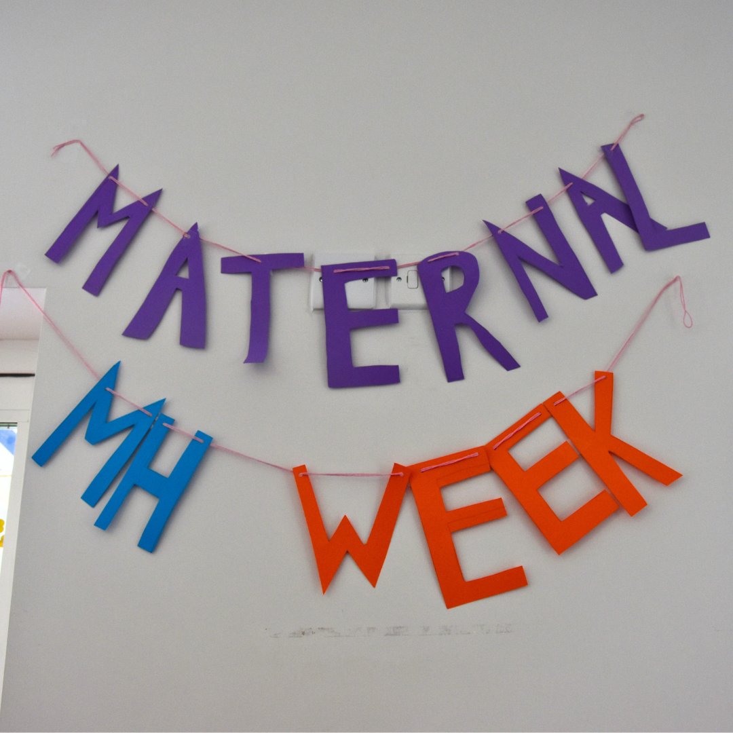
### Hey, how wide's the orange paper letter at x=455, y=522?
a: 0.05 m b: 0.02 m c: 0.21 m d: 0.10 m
d

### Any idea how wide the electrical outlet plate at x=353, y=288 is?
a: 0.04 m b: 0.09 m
b

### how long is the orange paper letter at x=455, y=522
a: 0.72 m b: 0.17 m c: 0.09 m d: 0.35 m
b

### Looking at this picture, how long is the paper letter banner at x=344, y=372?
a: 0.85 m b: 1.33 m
a

